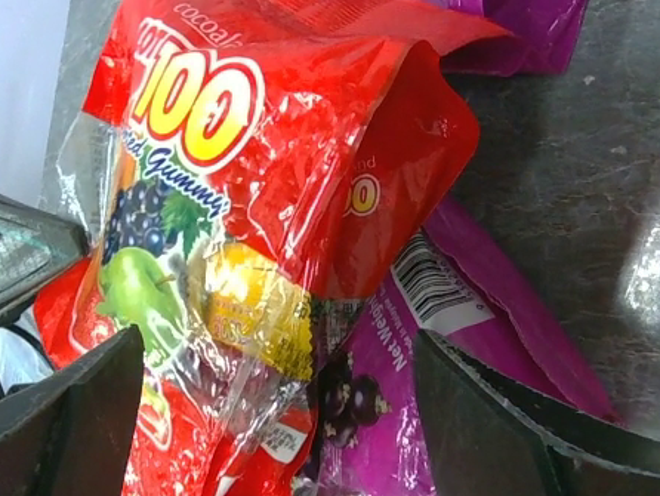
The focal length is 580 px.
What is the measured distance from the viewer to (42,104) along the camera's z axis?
23.45 inches

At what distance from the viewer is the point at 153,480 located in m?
0.17

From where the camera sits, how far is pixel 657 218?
0.584 feet

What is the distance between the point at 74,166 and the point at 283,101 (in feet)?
0.37

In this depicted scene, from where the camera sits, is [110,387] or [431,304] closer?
[110,387]

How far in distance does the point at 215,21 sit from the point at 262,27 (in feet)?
0.05

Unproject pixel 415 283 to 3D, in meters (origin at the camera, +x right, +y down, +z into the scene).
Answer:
(0.024, 0.010, 0.166)

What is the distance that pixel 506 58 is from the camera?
18.3 cm

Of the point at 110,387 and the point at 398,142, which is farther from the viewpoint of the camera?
the point at 398,142

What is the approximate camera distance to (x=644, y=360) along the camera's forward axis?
17.7 cm

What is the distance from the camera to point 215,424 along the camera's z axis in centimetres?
15.5

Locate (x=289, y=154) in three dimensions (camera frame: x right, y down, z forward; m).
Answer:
(-0.010, -0.022, 0.137)

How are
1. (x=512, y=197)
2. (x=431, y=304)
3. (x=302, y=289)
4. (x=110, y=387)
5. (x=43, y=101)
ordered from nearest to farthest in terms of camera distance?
(x=110, y=387), (x=302, y=289), (x=431, y=304), (x=512, y=197), (x=43, y=101)

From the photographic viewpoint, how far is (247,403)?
15.2cm

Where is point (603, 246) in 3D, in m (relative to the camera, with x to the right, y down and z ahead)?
(0.086, 0.000, 0.188)

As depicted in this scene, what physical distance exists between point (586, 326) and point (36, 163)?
0.61 metres

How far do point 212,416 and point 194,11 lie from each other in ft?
0.38

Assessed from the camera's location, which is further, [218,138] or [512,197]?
[512,197]

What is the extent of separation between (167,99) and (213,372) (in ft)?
0.25

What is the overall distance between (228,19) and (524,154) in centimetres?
11.2

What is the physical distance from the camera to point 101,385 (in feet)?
0.36

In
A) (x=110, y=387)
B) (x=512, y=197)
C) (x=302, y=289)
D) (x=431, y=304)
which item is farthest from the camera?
(x=512, y=197)

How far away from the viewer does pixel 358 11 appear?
6.37 inches
